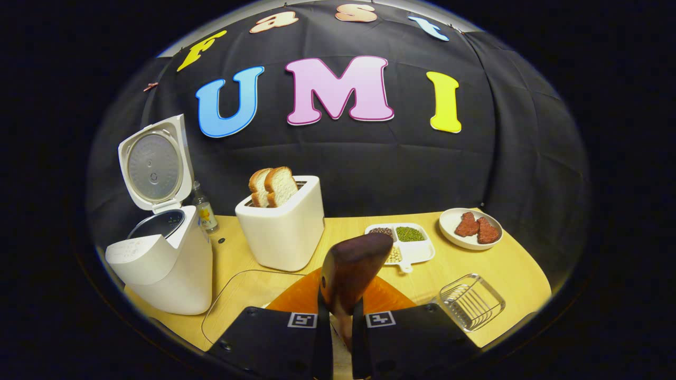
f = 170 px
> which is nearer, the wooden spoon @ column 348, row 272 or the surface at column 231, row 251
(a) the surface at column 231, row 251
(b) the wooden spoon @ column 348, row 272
b
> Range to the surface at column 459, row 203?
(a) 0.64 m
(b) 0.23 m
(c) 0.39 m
a
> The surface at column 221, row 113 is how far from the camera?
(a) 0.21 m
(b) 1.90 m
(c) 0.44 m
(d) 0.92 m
c
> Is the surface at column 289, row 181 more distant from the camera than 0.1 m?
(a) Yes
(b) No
a
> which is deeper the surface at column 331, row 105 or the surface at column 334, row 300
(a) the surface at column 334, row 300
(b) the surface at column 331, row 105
b
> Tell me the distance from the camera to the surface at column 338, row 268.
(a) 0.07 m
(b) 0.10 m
a
